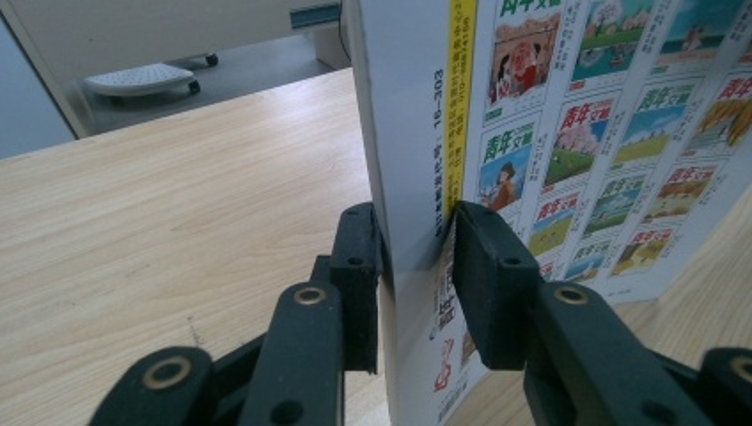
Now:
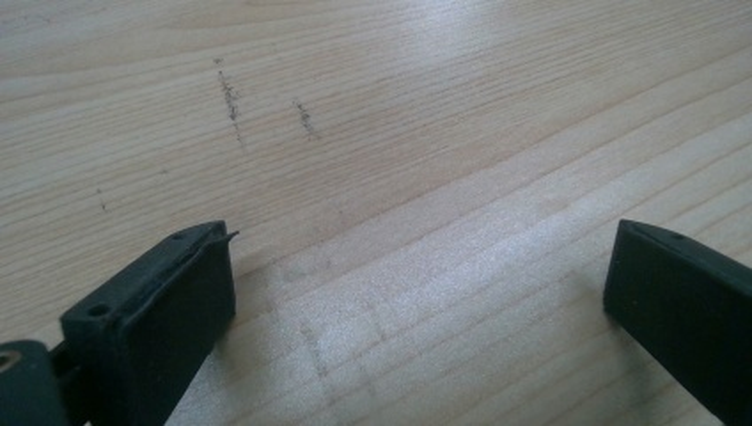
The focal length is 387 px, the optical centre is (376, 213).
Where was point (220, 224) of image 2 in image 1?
on the gripper
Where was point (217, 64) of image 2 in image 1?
[188, 320]
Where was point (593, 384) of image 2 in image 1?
out of view
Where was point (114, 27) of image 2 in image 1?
[118, 301]
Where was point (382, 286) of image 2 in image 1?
out of view
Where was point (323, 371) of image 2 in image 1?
out of view
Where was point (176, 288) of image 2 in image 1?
on the gripper
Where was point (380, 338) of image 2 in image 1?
out of view
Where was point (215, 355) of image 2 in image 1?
out of view
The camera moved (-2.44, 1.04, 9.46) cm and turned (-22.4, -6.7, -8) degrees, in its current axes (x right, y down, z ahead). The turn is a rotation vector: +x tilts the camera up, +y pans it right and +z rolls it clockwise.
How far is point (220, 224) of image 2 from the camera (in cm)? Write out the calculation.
Same point in image 1: it moves with the camera, so can't triangulate
Estimated depth ≈ 8.3 cm
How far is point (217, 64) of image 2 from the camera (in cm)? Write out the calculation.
Same point in image 1: (188, 320)
Lens distortion: small
With the camera's turn undone = (188, 320) rotated by (22.4, 6.7, 8) degrees = (242, 142)
Shift in y = 142 - 64 = 78 px
Pixels from centre = 142 - 213 = -71 px
Depth = (focal length * move down - pixels from centre * move ahead) / shift = (387 * 1.04 - (-71) * 9.46) / 78 = (402.48 - (-671.66)) / 78 = 1074.14 / 78 = 13.8 cm
